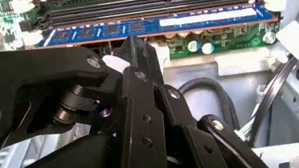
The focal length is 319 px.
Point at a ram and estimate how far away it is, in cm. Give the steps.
Location: (157, 27)
Endpoints: (47, 35), (277, 15)
Span in pixels = √((277 − 47)² + (35 − 15)²) = 231 px
Real span ≈ 13.3 cm
Depth = focal length × real span ÷ span in pixels = 319 × 13.3 ÷ 231 = 18.4 cm
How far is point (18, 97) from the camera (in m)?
0.084
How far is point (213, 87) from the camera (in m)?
0.245
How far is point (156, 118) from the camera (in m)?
0.098
